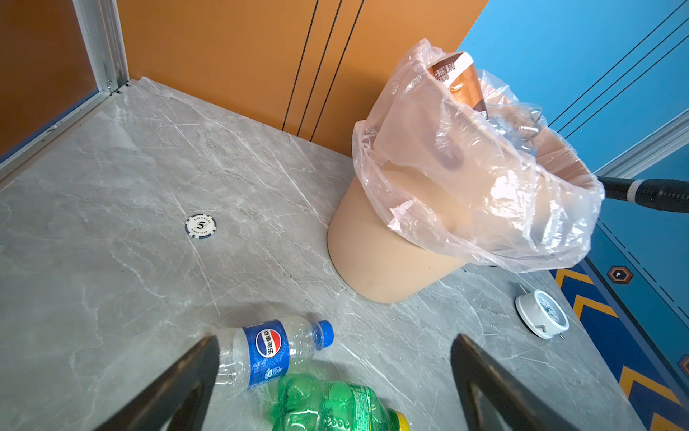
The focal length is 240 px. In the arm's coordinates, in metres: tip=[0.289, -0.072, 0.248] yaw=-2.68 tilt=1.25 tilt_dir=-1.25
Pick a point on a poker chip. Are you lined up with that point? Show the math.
Poker chip: at (200, 225)
Spot straight below the gripper: (240, 417)
Offset right in the image ≈ -0.109 m
Offset up in the image ≈ 0.201 m
Image right, in the arm's axes = (cos(yaw), sin(yaw)) = (cos(-2.68), sin(-2.68)) = (-0.895, -0.445)
Image up, in the arm's axes = (-sin(yaw), cos(yaw)) = (0.445, -0.895)
Move = offset right × image right + offset up × image up = -0.109 × (-0.895, -0.445) + 0.201 × (0.445, -0.895) = (0.187, -0.131) m
Goal = tip + move = (0.289, -0.072) + (0.187, -0.131) = (0.476, -0.203) m
Distance to move = √(0.187² + (-0.131)²) = 0.228 m
Lined up (within 0.02 m)? 0.228 ≥ 0.02, so no
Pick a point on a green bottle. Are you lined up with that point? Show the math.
Green bottle: at (327, 407)
Spot straight below the gripper: (240, 417)
Offset right in the image ≈ 0.071 m
Offset up in the image ≈ 0.004 m
Image right, in the arm's axes = (cos(yaw), sin(yaw)) = (cos(-2.68), sin(-2.68)) = (-0.895, -0.445)
Image up, in the arm's axes = (-sin(yaw), cos(yaw)) = (0.445, -0.895)
Move = offset right × image right + offset up × image up = 0.071 × (-0.895, -0.445) + 0.004 × (0.445, -0.895) = (-0.062, -0.035) m
Goal = tip + move = (0.289, -0.072) + (-0.062, -0.035) = (0.227, -0.107) m
Distance to move = √((-0.062)² + (-0.035)²) = 0.071 m
Lined up (within 0.02 m)? 0.071 ≥ 0.02, so no
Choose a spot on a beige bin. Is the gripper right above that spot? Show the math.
Beige bin: at (391, 261)
Spot straight below the gripper: (240, 417)
Offset right in the image ≈ 0.137 m
Offset up in the image ≈ 0.143 m
Image right, in the arm's axes = (cos(yaw), sin(yaw)) = (cos(-2.68), sin(-2.68)) = (-0.895, -0.445)
Image up, in the arm's axes = (-sin(yaw), cos(yaw)) = (0.445, -0.895)
Move = offset right × image right + offset up × image up = 0.137 × (-0.895, -0.445) + 0.143 × (0.445, -0.895) = (-0.059, -0.189) m
Goal = tip + move = (0.289, -0.072) + (-0.059, -0.189) = (0.230, -0.261) m
Distance to move = √((-0.059)² + (-0.189)²) = 0.198 m
Lined up (within 0.02 m)? 0.198 ≥ 0.02, so no
